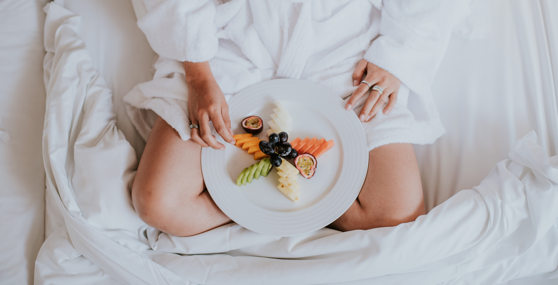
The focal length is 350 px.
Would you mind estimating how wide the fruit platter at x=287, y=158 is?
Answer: About 0.291 m, judging by the image.
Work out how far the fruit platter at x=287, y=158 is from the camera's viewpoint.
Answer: Looks like 0.650 m.
